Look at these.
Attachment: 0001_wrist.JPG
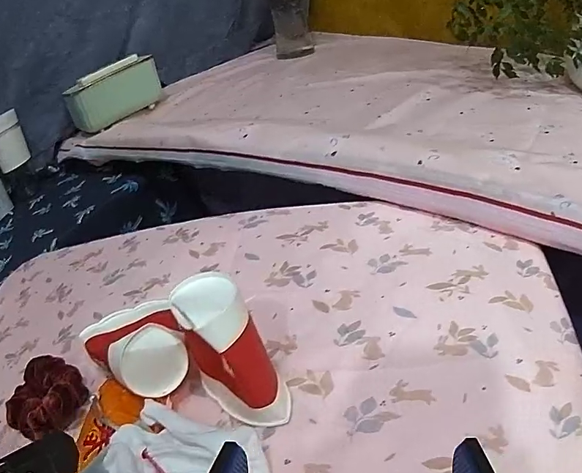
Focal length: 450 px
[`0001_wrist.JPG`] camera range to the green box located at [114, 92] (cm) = 85.7
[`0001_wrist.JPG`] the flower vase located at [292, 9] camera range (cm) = 105.7
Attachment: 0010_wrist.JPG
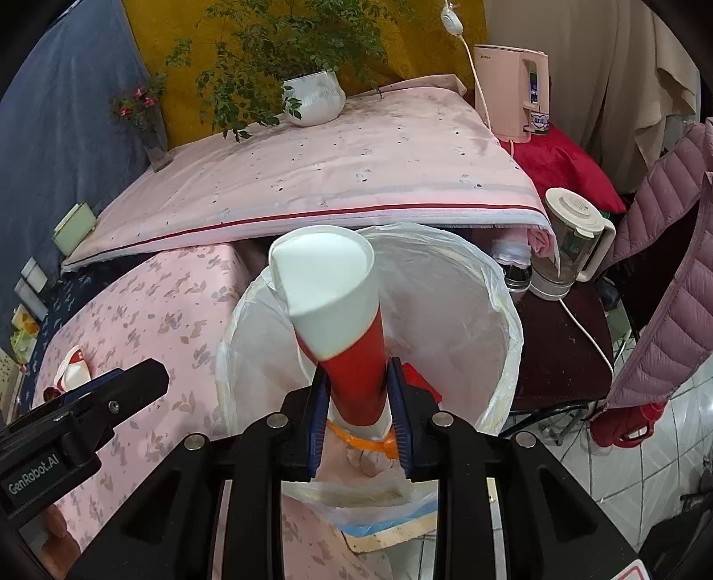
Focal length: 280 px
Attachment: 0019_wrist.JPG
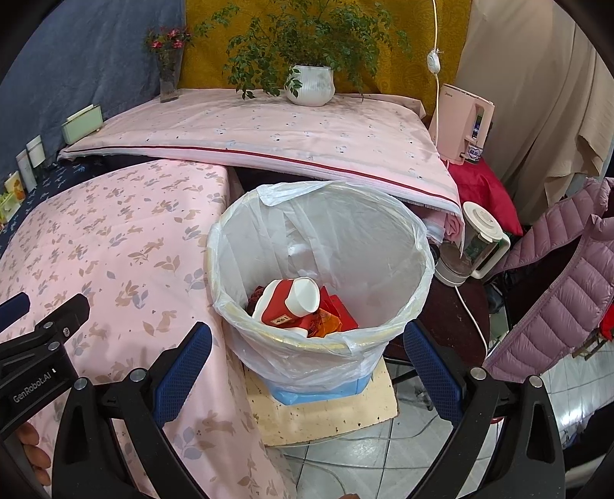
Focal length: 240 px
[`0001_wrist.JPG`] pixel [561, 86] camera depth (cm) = 64.5
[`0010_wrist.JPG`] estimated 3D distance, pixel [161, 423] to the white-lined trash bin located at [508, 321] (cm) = 32.0
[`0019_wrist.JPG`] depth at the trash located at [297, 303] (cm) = 30.1
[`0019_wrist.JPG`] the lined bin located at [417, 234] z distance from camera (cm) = 27.0
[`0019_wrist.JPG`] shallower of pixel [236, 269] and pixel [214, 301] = pixel [214, 301]
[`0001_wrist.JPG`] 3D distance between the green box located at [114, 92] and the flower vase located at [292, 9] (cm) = 48.7
